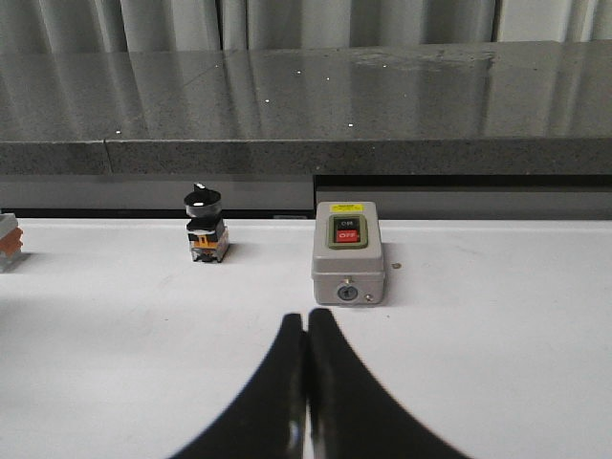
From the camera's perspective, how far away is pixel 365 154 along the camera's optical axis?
1.560ft

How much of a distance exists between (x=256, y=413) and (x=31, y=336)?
0.375m

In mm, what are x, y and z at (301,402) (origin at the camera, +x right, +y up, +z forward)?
(0, -29, 76)

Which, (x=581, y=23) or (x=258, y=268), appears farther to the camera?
(x=581, y=23)

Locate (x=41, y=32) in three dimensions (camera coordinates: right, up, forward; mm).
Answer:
(-610, 435, 1109)

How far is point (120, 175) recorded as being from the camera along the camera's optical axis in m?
0.529

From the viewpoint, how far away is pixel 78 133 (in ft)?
1.740

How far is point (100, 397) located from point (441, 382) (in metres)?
0.229

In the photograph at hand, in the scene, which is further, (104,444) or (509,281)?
(509,281)

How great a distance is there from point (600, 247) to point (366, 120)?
10.39 inches

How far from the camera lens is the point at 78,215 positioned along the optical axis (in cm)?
56.3

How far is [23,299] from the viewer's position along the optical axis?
16.53 inches

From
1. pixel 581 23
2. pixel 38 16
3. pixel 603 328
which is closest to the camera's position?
pixel 603 328

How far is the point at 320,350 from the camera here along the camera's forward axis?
0.091 meters

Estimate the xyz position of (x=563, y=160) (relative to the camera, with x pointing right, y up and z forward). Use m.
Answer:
(0.251, 0.056, 0.456)

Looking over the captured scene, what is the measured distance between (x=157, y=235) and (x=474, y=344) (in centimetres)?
33.6

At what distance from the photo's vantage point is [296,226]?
0.514 m

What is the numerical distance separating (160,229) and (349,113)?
25.7 cm

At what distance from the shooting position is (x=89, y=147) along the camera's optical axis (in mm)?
503

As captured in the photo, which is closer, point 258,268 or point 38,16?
point 258,268

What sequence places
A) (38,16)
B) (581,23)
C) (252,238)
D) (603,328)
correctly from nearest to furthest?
(603,328)
(252,238)
(581,23)
(38,16)

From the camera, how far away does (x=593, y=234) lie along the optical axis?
47.4 cm

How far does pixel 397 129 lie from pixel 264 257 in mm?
194
